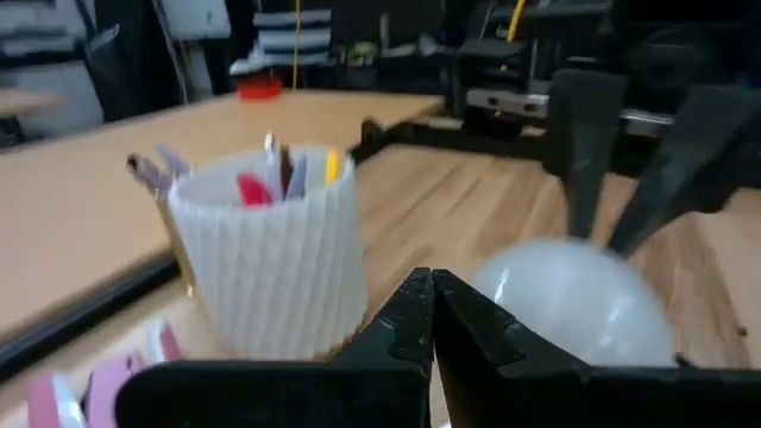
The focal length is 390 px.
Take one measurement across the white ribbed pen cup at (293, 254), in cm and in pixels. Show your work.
Actual size ≈ 10.8 cm
Opposite edges: (191, 265), (362, 247)
Size in the image = √((362 - 191)² + (265 - 247)²) = 172 px
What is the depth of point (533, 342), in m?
0.06
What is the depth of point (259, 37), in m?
2.45
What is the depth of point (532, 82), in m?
0.20
